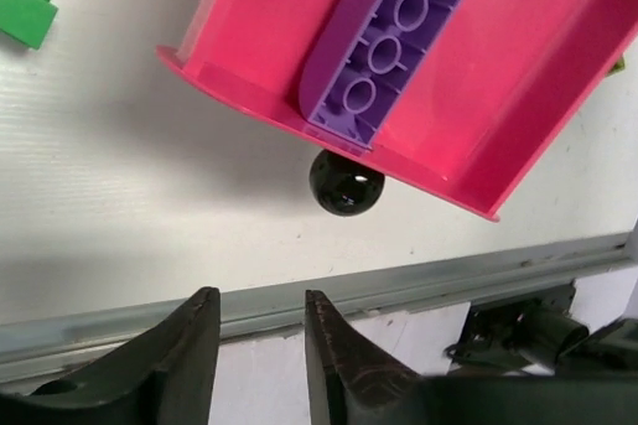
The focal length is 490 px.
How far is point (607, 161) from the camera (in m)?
0.544
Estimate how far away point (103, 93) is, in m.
0.246
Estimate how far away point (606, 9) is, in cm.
21.0
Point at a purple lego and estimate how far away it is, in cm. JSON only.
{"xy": [395, 5], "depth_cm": 16.0}
